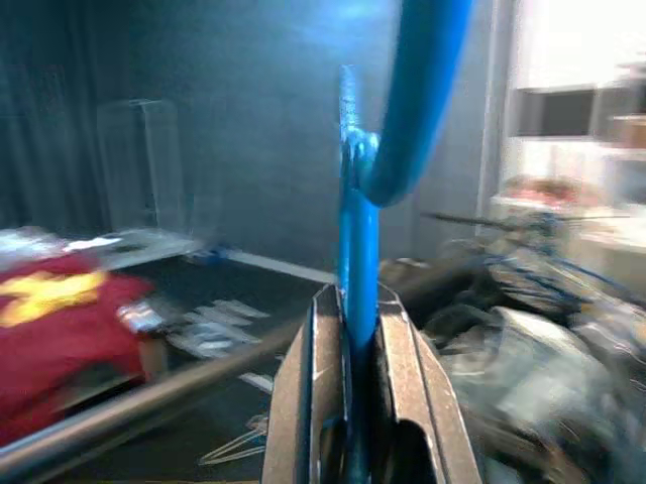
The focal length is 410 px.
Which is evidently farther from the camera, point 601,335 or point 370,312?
point 601,335

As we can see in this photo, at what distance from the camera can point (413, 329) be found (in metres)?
0.084

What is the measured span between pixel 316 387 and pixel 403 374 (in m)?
0.016

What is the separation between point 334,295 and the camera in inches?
3.41

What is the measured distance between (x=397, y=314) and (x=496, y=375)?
1.599 feet

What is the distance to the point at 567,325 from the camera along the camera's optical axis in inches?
22.99

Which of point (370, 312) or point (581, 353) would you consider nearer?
point (370, 312)

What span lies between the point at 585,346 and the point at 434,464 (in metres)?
0.559

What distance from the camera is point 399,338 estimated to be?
3.17 inches

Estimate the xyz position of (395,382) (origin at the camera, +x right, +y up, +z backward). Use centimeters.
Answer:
(1.2, -2.5, -7.2)

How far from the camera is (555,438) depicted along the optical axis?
45.6 centimetres

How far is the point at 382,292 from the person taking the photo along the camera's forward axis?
0.091 m

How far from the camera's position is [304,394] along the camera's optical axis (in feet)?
0.233

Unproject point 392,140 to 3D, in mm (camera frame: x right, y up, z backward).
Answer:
(11, 16, -66)

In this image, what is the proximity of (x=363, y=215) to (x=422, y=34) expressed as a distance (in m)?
0.032

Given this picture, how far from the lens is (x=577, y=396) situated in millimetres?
483

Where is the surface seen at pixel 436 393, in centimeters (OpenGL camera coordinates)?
(1.9, -2.7, -7.1)

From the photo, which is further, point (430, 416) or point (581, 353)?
point (581, 353)

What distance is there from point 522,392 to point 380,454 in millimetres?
491

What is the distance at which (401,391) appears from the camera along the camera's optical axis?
0.071 meters
